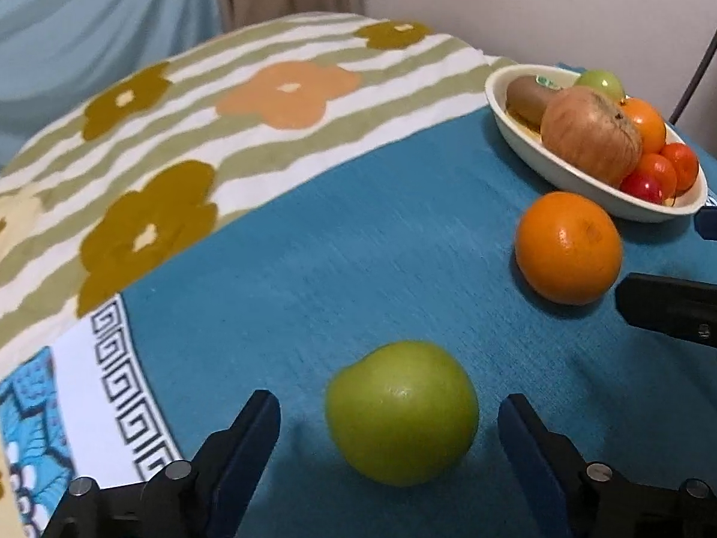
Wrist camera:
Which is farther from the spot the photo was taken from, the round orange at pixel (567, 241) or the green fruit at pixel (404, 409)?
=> the round orange
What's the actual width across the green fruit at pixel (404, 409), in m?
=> about 0.048 m
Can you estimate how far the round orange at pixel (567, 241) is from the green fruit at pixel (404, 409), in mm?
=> about 106 mm
